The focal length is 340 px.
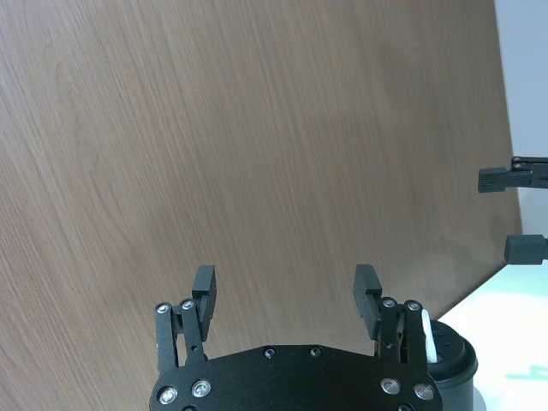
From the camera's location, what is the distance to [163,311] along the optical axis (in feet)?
0.534

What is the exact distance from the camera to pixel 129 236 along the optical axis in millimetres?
321

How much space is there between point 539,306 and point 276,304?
43.6cm

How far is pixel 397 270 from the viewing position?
509 millimetres

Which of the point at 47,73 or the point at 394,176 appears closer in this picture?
the point at 47,73

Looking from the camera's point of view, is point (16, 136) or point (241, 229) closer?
point (16, 136)

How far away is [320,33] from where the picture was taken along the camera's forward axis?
1.345ft

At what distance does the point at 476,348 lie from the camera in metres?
0.477

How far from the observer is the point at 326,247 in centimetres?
43.8

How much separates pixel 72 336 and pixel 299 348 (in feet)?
0.861

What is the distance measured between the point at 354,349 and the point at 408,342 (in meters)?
0.362

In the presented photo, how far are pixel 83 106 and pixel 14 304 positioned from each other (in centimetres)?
17.9

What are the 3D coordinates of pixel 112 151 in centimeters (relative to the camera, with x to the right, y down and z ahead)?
(-14.8, -5.1, 30.9)

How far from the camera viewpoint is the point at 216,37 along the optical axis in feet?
1.143

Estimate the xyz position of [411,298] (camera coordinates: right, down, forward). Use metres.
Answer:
(0.218, 0.144, 0.529)

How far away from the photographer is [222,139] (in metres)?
0.359

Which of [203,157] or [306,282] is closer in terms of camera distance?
[203,157]
